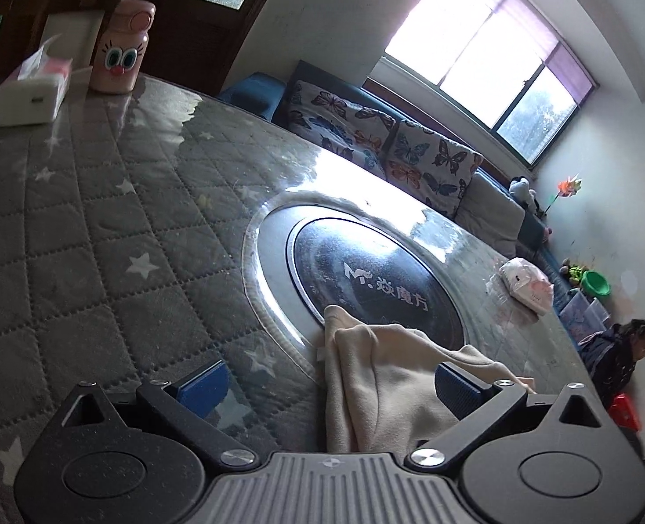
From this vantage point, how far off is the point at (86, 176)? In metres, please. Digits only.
0.23
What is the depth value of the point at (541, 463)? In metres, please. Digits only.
0.04
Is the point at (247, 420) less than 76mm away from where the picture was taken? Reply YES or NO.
NO
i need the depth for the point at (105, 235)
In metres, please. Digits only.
0.20
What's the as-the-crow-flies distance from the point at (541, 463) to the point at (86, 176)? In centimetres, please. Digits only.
34
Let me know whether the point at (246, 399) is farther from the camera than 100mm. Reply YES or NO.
YES
